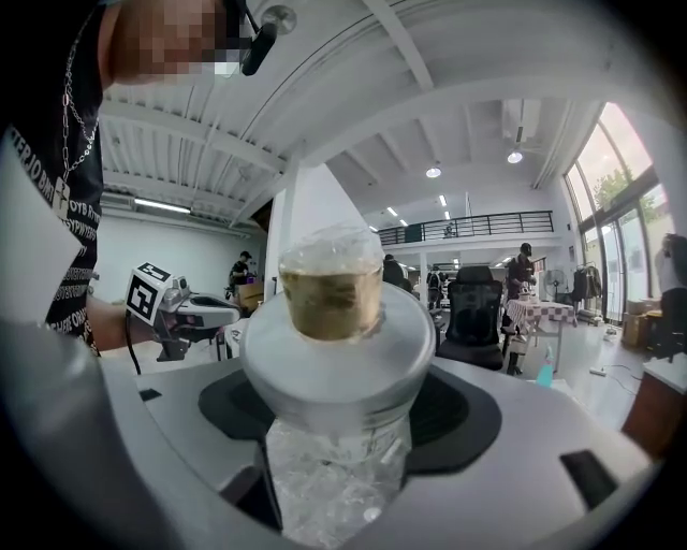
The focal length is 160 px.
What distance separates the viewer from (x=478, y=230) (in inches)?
192.11

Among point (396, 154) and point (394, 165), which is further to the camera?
point (394, 165)

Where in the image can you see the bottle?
[333,297]

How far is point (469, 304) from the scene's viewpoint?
1.30m

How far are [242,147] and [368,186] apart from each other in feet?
22.05

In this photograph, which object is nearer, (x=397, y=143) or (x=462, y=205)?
(x=397, y=143)

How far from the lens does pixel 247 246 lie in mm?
4311

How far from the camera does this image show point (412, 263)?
21.976ft

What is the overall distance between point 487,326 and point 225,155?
3.67m

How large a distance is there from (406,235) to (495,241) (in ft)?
11.54

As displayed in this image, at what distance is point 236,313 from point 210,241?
486.4cm

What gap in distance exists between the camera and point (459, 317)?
133.6cm

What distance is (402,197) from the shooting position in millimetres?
6610

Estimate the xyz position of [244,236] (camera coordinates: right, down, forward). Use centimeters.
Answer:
(-293.1, -103.5, 416.2)

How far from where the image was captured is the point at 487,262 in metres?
4.84

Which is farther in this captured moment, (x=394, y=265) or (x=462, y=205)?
(x=462, y=205)

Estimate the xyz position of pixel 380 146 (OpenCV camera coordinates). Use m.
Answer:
(1.257, -4.583, 4.938)

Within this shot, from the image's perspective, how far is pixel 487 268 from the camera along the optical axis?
124.7 centimetres
